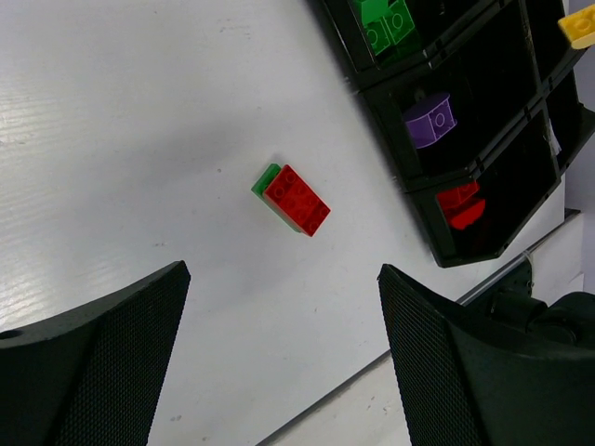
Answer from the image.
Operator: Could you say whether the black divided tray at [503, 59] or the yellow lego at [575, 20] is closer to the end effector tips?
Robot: the yellow lego
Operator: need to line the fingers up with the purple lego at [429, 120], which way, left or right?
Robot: right
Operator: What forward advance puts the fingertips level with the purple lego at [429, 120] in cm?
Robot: 23.0 centimeters
